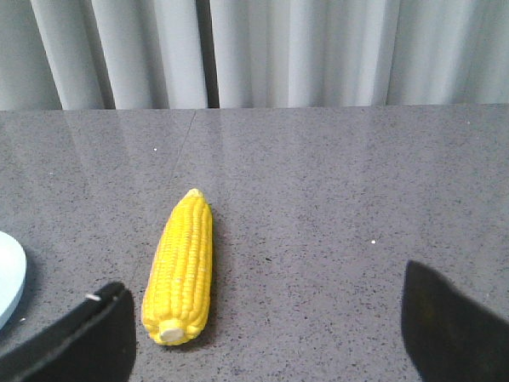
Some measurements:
Operator: If the gripper pulled the corn sideways toward itself, which way would the corn slide, left or right, from the camera's view?
Robot: right
Operator: Facing the same way as the lens, would the corn be off to your left or right?
Robot: left
